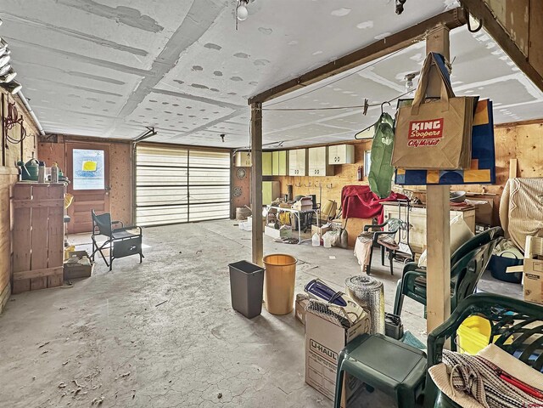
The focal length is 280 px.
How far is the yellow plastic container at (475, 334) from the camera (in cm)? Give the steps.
Opposite edges: (473, 315), (473, 354)
True span ≈ 24.7 cm
Span in pixels = 354 - 315 = 39 px
Distance = focal length × true span / span in pixels = 280 × 24.7 / 39 = 177.3 cm
